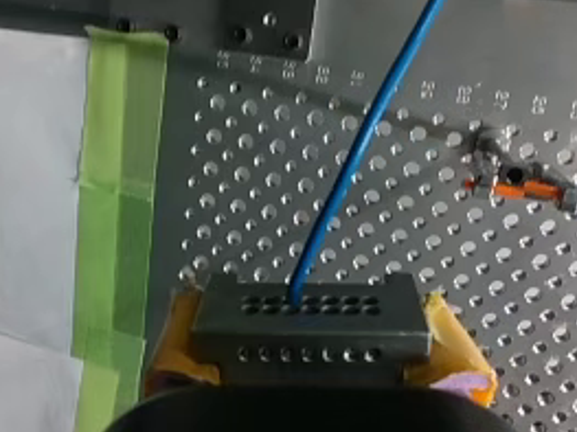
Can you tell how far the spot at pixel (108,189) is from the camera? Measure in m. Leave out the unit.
0.421
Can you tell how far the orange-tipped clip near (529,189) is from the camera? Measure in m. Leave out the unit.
0.213
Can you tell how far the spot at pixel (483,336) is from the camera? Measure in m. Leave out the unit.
0.389
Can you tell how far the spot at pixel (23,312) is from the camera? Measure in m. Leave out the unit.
0.455
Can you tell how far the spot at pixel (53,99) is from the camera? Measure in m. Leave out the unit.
0.419
